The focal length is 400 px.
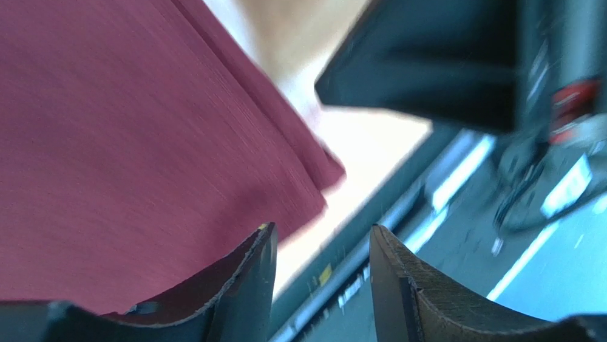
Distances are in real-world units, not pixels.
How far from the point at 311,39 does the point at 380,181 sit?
91 millimetres

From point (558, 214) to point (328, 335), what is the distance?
21.2 centimetres

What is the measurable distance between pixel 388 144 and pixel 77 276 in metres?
0.167

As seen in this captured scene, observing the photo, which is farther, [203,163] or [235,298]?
[203,163]

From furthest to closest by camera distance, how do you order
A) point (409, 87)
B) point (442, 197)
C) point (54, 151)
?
point (442, 197), point (54, 151), point (409, 87)

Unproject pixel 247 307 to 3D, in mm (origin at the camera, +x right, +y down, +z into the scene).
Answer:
(-13, 32, 91)

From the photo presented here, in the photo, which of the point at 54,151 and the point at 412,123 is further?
the point at 412,123

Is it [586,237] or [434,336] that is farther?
[586,237]

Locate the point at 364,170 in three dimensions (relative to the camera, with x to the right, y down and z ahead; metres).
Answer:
(0.035, 0.000, 0.223)

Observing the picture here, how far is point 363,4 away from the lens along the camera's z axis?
0.629 ft

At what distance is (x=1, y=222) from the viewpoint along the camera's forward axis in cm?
16.0

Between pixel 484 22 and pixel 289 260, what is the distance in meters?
0.156

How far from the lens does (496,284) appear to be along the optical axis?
301 mm

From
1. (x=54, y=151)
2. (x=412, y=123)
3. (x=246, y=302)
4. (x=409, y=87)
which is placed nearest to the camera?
(x=246, y=302)

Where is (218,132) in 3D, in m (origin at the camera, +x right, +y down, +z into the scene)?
(-0.038, -0.018, 0.182)

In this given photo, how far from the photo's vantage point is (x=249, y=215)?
20.2 centimetres

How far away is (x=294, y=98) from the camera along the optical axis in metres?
0.193

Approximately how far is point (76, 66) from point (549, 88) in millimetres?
161

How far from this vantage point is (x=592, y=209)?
332 mm

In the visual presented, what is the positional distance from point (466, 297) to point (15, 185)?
0.547 feet

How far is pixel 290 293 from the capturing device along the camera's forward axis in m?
0.232

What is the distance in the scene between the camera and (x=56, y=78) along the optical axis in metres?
0.152

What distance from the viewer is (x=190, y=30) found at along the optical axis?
16.5 cm
